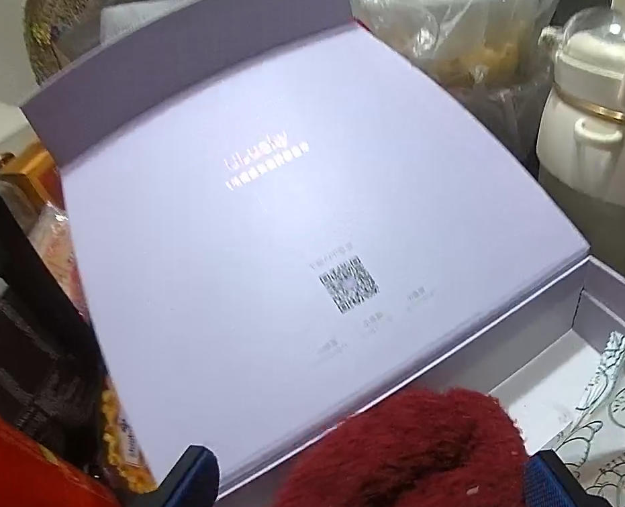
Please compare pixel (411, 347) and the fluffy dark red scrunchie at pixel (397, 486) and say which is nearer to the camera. Looks like the fluffy dark red scrunchie at pixel (397, 486).
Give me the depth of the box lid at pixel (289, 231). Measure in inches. That's 7.3 in.
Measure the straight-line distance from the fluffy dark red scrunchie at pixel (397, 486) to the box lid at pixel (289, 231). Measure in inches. My estimate is 4.6 in.
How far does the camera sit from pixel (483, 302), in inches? The camera is 6.4 in from pixel (483, 302).
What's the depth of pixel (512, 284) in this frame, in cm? About 16.4 cm from the camera.
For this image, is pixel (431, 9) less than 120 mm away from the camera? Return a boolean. False
